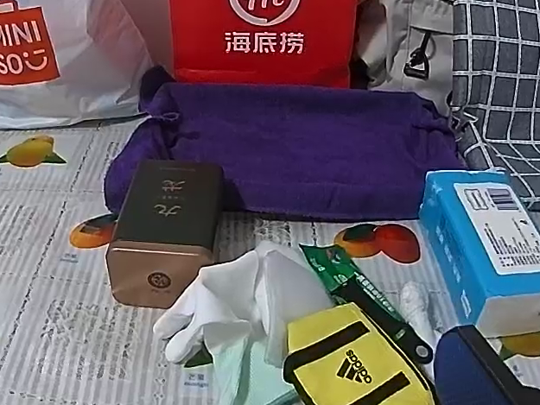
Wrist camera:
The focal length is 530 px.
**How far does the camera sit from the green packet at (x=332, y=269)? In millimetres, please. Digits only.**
424

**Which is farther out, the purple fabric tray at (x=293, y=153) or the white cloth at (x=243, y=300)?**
purple fabric tray

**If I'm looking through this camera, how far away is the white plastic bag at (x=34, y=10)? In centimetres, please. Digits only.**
52.1

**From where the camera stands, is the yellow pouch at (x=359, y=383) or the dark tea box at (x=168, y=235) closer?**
yellow pouch

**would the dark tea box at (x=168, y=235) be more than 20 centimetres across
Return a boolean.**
false

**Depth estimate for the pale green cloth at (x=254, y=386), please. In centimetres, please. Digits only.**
34.6

